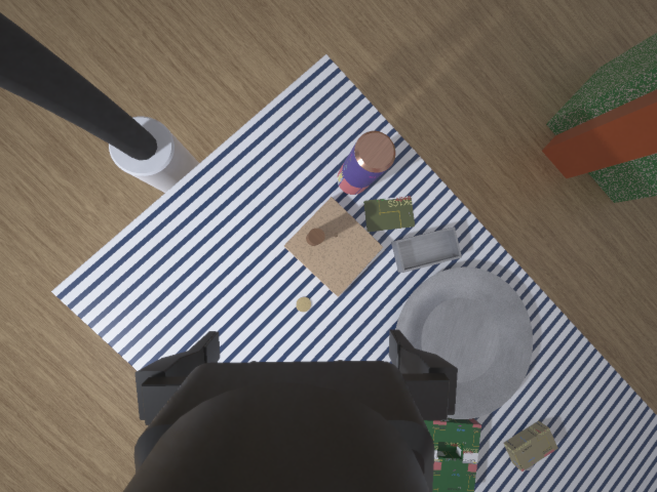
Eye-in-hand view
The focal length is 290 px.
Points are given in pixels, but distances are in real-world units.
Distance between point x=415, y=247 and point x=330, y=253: 15.1 cm
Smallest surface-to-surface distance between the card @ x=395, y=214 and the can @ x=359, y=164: 1.5 cm
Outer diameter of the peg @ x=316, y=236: 2.4 cm
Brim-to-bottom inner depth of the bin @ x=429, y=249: 1.8 cm
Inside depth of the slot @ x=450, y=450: 1.7 cm
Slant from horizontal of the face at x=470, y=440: 0 deg
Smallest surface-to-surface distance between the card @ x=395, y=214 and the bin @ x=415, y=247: 1.6 cm
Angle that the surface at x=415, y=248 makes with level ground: 0 deg
